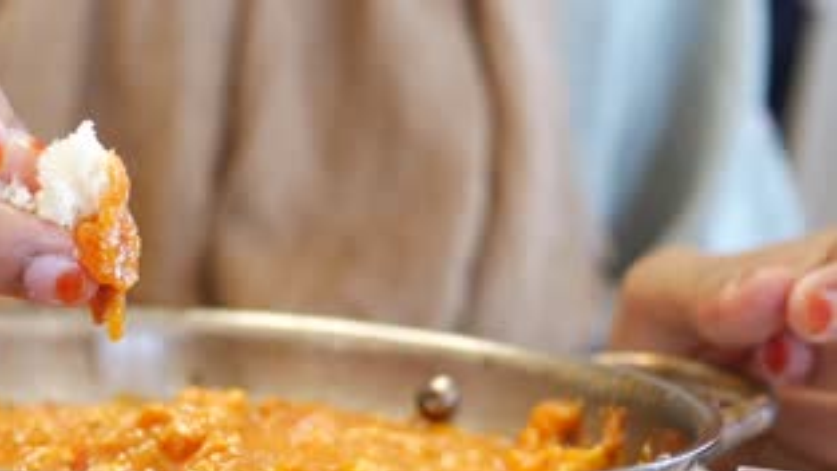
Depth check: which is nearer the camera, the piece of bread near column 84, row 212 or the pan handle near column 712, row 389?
The piece of bread
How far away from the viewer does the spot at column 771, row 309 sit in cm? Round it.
48 cm
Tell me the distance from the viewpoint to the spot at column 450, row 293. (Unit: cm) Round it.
62 cm
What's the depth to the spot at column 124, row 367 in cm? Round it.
51 cm
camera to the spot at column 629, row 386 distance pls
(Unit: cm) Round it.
46 cm
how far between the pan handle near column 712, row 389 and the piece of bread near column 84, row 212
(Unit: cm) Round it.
18 cm
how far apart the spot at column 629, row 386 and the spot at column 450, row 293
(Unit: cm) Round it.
17 cm
